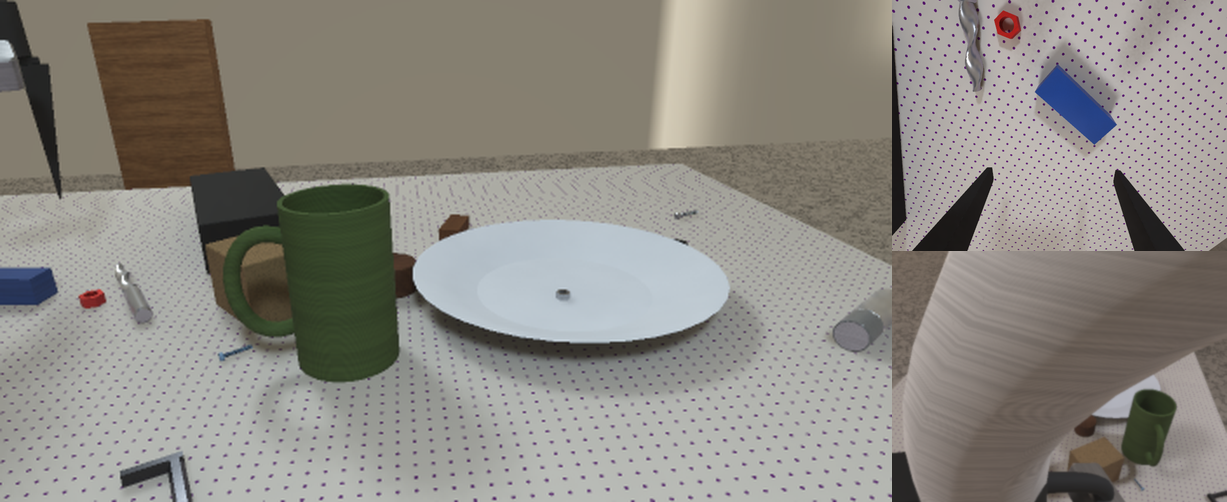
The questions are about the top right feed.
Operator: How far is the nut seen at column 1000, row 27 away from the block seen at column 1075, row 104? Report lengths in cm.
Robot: 7.8
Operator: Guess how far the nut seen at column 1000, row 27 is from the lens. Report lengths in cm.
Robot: 14.7
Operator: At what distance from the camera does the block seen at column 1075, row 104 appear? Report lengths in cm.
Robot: 15.2
